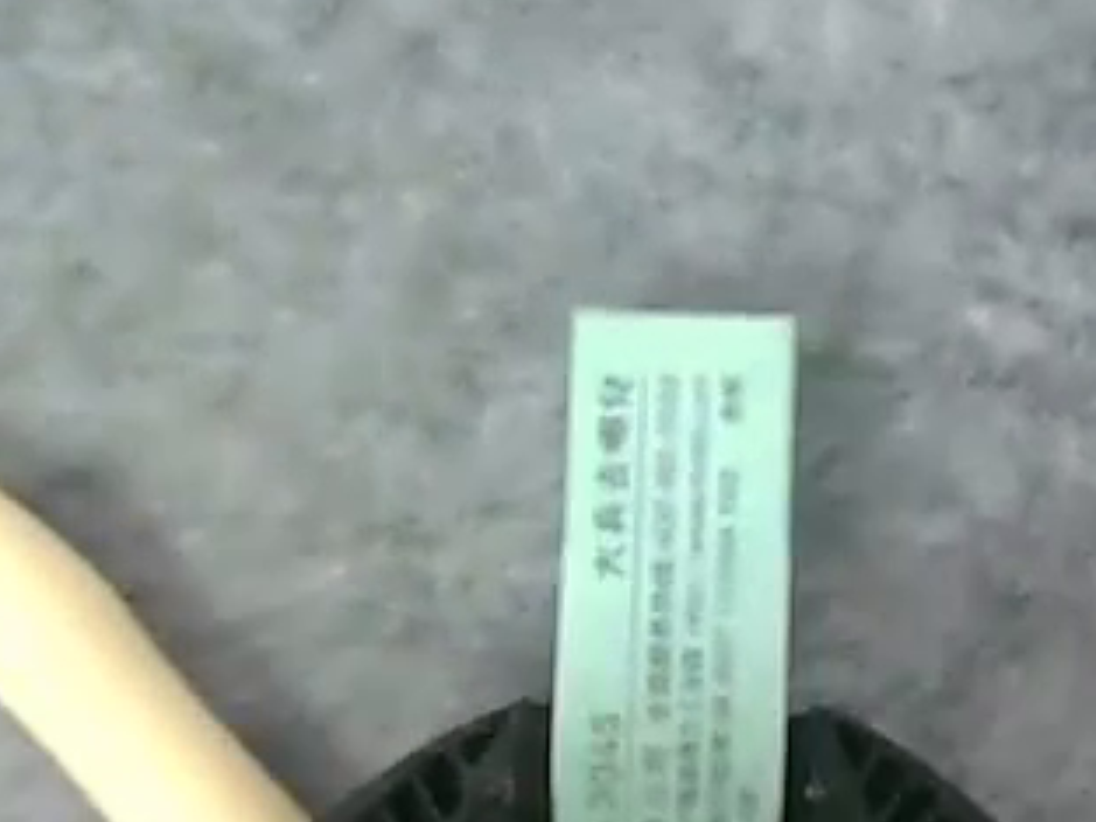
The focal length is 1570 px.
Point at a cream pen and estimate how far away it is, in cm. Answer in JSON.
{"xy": [57, 659], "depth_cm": 11.6}
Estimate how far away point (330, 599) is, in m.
0.126
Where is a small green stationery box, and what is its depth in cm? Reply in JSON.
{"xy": [674, 715], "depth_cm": 11.7}
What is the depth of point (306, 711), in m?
0.126
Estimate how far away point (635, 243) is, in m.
0.131
